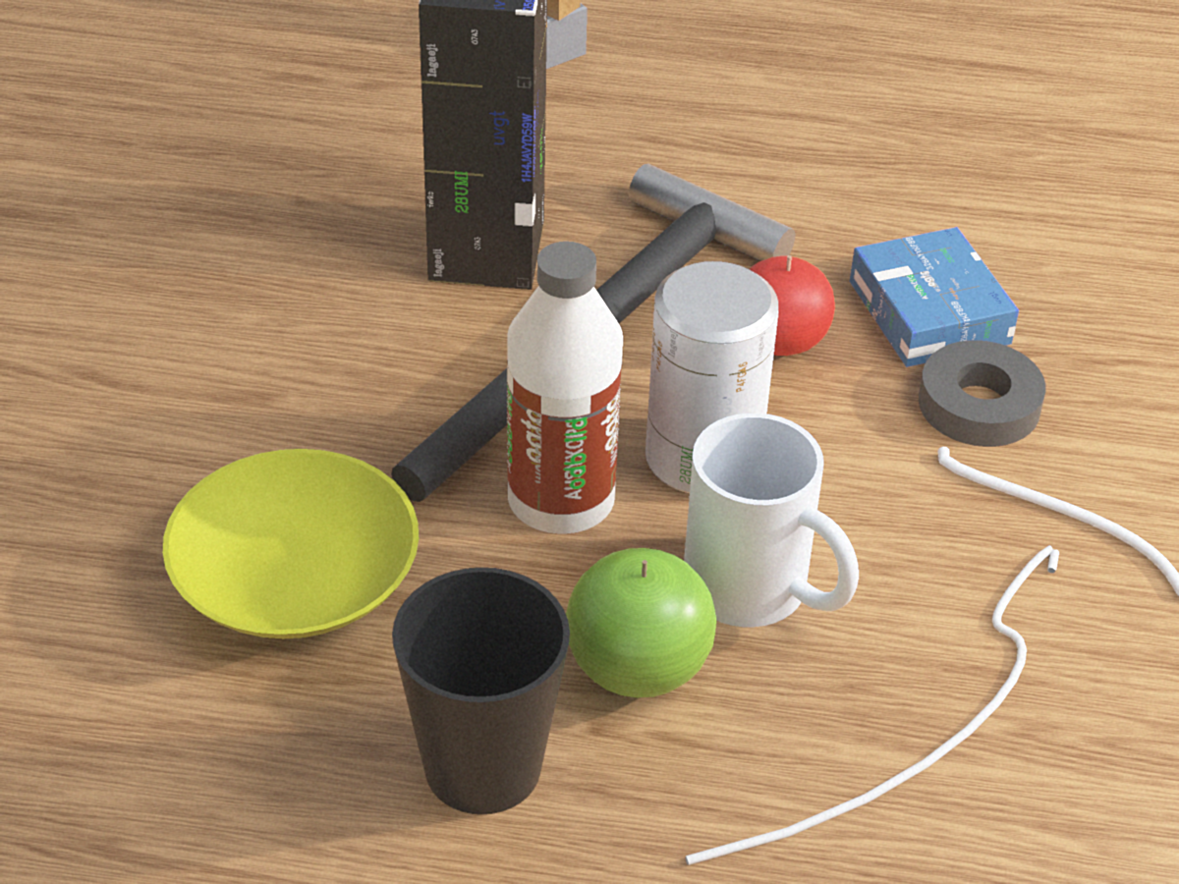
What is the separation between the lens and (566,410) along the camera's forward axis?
1.115m

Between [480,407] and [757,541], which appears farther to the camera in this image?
[480,407]

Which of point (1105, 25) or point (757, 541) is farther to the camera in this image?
point (1105, 25)

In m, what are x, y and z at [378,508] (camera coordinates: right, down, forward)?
(-0.115, 0.036, 1.166)

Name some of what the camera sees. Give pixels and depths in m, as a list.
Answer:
- mug (760, 534): 1.085 m

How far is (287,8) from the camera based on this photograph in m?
1.548

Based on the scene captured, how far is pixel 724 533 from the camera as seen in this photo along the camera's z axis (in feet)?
3.579

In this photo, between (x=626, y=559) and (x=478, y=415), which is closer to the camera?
(x=626, y=559)

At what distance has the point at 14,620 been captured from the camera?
3.690 ft

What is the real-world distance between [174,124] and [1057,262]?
592 mm

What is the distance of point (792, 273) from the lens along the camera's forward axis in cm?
125.9

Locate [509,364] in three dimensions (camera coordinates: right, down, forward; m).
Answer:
(-0.042, -0.040, 1.122)

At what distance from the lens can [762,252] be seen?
52.67 inches

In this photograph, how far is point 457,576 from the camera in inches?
40.11

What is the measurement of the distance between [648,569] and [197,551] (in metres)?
0.251

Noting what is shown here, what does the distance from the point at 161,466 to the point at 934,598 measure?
437mm

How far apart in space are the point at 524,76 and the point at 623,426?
20.9 cm

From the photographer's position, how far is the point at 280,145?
1.429m
